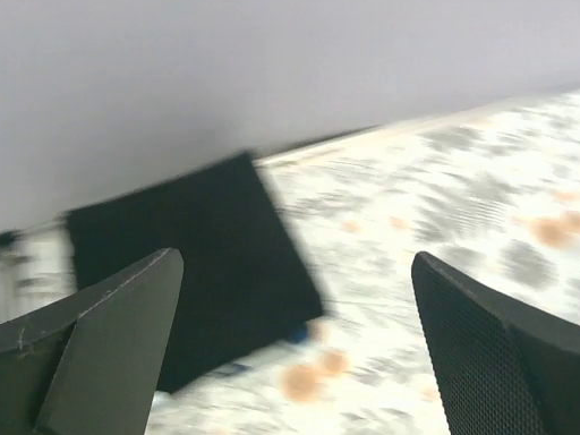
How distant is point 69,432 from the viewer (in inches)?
3.22

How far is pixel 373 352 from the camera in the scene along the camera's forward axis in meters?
0.479

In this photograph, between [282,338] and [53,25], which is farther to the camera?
[282,338]

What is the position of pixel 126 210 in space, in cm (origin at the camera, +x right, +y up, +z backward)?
(-19.2, 0.9, -52.3)

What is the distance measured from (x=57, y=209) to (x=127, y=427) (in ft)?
1.554

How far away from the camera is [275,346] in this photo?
473 millimetres

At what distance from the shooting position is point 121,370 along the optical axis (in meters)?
0.105

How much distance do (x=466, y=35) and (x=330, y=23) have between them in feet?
0.592

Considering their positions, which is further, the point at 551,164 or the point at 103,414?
the point at 551,164

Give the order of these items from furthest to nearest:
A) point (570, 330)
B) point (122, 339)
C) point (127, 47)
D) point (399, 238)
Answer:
point (399, 238) → point (127, 47) → point (122, 339) → point (570, 330)

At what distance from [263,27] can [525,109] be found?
17.03 inches

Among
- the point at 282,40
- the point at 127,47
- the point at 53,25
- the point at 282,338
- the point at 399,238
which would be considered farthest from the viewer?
the point at 399,238

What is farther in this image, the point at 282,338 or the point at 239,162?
the point at 239,162

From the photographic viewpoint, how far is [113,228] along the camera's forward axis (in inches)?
20.16

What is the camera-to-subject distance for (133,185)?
0.530 meters

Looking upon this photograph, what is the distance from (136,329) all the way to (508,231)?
0.527m

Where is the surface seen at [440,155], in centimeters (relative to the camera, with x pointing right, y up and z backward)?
(19.9, 8.2, -58.4)

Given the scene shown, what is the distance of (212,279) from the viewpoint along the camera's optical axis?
0.486 metres

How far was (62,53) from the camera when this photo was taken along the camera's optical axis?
33.8 centimetres

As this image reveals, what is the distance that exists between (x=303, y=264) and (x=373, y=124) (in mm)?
223

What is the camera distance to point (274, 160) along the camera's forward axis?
0.578 metres

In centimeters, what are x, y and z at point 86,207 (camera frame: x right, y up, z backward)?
(-24.2, 1.2, -53.1)
